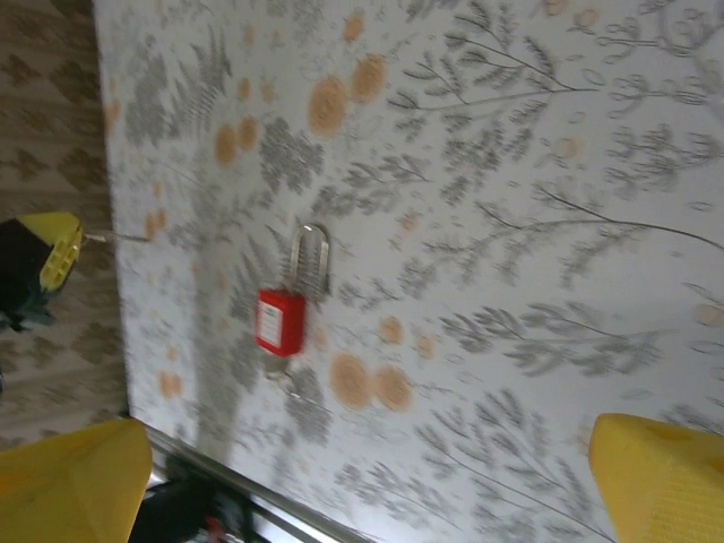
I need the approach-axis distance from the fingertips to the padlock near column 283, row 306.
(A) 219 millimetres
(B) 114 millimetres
A
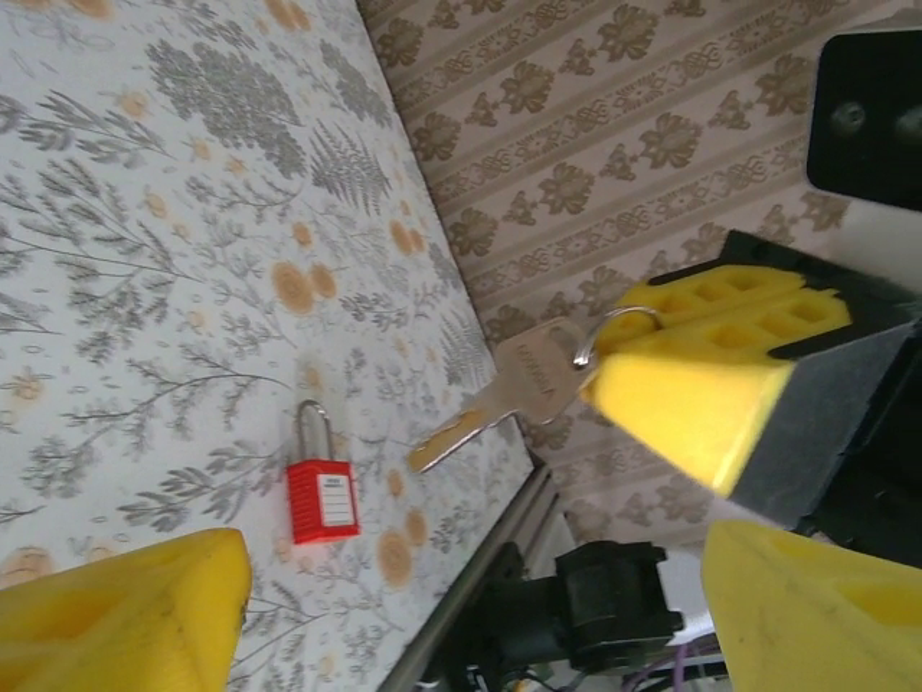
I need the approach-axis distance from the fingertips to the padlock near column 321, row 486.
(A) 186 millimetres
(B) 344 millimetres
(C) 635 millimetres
A
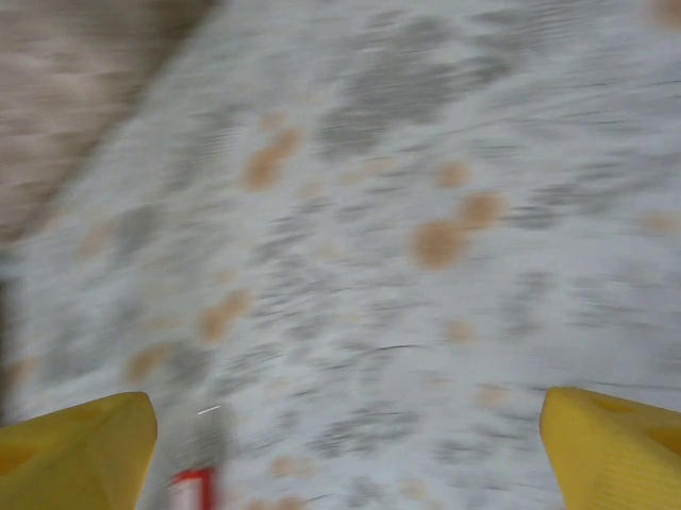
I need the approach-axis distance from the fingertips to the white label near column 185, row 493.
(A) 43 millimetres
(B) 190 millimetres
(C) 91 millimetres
B
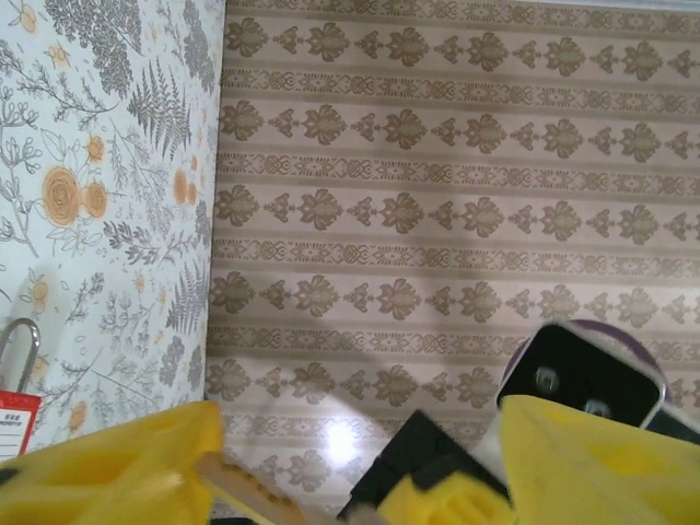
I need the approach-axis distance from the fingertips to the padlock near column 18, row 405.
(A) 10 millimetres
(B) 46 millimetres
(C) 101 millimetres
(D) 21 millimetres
C
